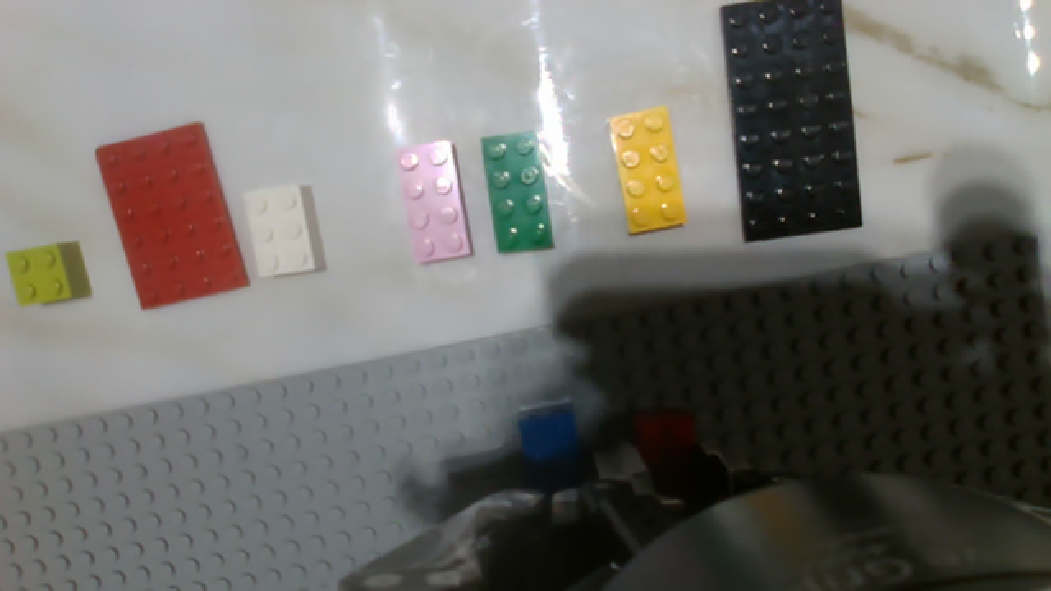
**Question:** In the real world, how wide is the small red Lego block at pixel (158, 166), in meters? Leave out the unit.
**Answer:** 0.031

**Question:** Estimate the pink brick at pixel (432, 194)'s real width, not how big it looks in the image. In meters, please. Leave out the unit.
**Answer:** 0.016

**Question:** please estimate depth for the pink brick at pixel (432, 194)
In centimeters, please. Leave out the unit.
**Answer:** 20.4

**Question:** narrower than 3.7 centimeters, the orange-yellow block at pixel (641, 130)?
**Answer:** yes

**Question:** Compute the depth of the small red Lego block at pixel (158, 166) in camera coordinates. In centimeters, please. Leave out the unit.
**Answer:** 21.0

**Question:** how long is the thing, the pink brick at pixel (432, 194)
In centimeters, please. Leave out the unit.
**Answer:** 3.1

